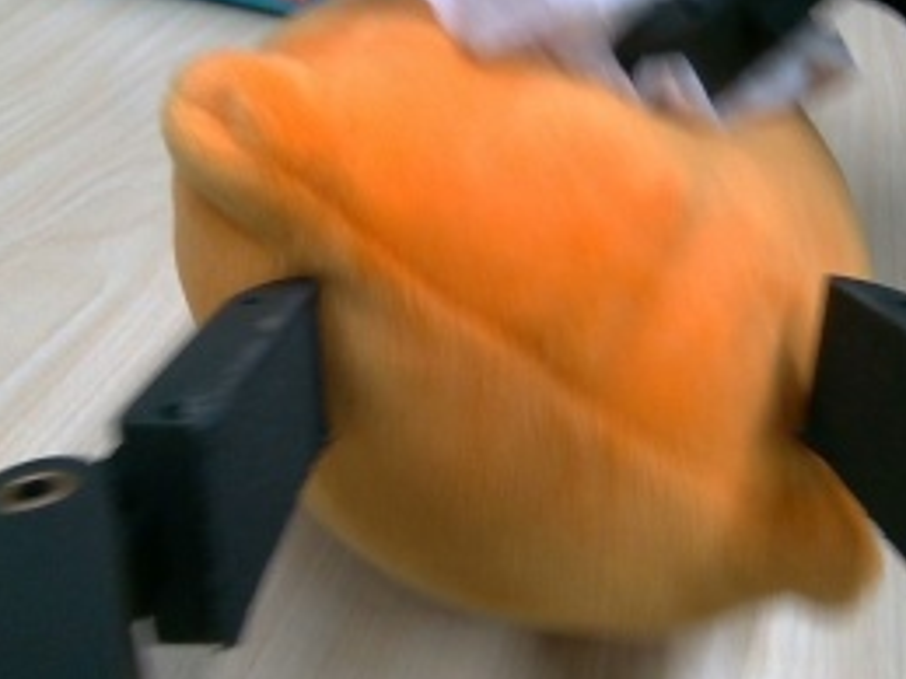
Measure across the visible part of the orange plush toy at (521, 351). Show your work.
Actual span ≈ 7.6 cm
Edge pixels: (511, 59), (531, 626)
Span in the image = sqrt((531 - 511)^2 + (626 - 59)^2) = 567 px
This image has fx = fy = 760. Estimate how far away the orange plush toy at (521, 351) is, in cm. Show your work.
Distance = focal length * actual span / span in the image = 760 * 7.6 / 567 = 10.2 cm
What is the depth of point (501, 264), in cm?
10.0
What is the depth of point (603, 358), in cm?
10.0
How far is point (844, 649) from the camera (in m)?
0.15
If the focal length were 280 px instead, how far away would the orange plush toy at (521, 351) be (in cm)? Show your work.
Distance = focal length * actual span / span in the image = 280 * 7.6 / 567 = 3.8 cm
